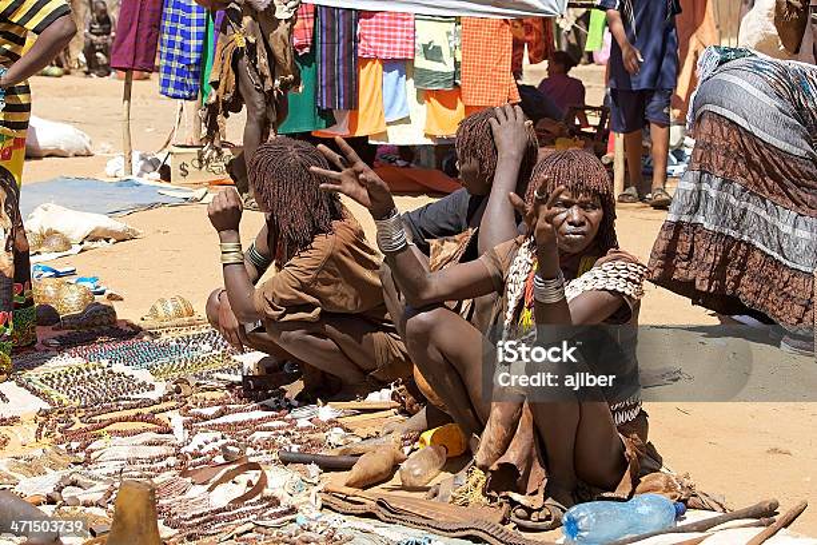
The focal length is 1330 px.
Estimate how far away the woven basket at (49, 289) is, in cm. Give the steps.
Edge pixels: (33, 283), (65, 283)
Actual size ≈ 16.6 cm
Size in the image = 65 − 33 = 32 px
Depth = focal length × actual size / size in the image = 1330 × 16.6 / 32 = 689.9 cm
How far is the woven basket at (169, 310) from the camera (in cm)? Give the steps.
Edge pixels: (144, 318), (194, 310)
Actual size ≈ 26.0 cm
Size in the image = √((194 − 144)² + (318 − 310)²) = 51 px
Depth = focal length × actual size / size in the image = 1330 × 26.0 / 51 = 678.0 cm
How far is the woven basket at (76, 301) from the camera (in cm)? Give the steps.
Edge pixels: (54, 299), (94, 299)
Actual size ≈ 21.1 cm
Size in the image = 94 − 54 = 40 px
Depth = focal length × actual size / size in the image = 1330 × 21.1 / 40 = 701.6 cm
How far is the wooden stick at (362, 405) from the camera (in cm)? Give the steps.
Edge pixels: (325, 405), (400, 405)
Actual size ≈ 29.5 cm
Size in the image = 400 − 325 = 75 px
Depth = focal length × actual size / size in the image = 1330 × 29.5 / 75 = 523.1 cm
